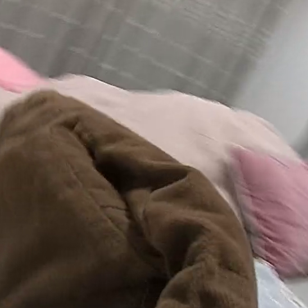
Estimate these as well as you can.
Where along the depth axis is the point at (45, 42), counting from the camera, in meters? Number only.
2.256

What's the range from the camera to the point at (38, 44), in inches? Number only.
88.4

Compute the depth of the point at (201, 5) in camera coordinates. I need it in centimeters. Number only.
241.5

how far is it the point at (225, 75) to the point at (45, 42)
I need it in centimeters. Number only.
136.3

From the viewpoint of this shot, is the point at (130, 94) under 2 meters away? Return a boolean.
True

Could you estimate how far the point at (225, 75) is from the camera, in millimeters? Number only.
2652

